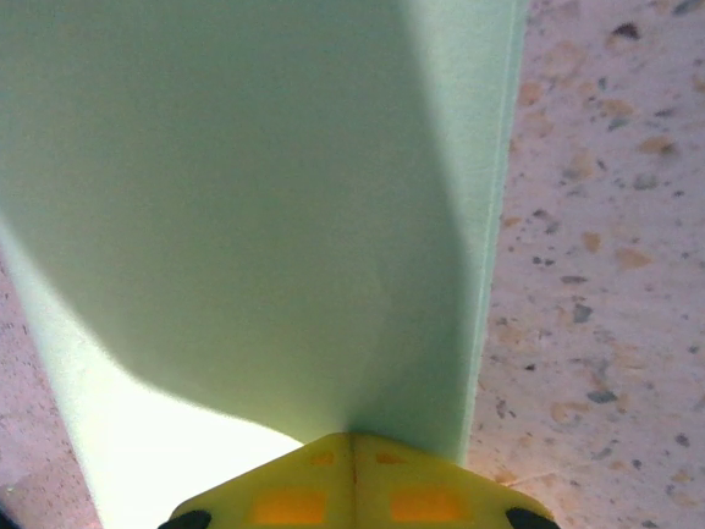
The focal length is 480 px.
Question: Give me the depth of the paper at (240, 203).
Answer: 8.4 cm

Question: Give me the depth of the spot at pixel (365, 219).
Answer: 7.1 cm

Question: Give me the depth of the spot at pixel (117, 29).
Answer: 8.6 cm

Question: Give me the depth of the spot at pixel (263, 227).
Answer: 8.3 cm

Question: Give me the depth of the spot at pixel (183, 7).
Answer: 7.5 cm

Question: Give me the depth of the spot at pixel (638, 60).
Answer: 4.9 cm

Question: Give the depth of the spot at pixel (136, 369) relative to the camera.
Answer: 12.9 cm

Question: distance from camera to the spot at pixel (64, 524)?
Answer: 25.0 cm

